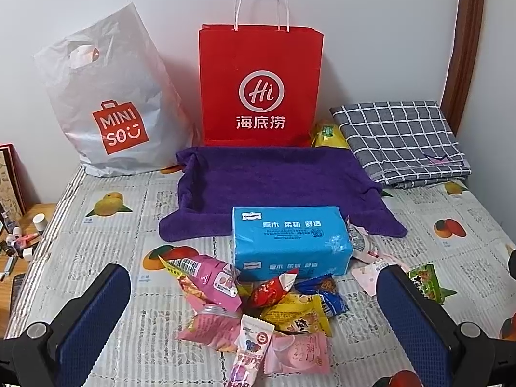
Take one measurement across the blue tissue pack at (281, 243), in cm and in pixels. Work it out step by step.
Physical size ≈ 15.1 cm
Endpoints: (233, 244), (351, 243)
Apparent size = √((351 − 233)² + (244 − 243)²) = 118 px
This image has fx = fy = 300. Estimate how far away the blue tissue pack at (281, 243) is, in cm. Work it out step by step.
Distance from the camera = focal length × physical size ÷ apparent size = 300 × 15.1 ÷ 118 = 38.4 cm
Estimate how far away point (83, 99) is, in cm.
45.1
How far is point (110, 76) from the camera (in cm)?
42.3
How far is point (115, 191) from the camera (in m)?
0.521
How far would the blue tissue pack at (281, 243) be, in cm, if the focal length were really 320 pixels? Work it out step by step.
Distance from the camera = focal length × physical size ÷ apparent size = 320 × 15.1 ÷ 118 = 40.9 cm
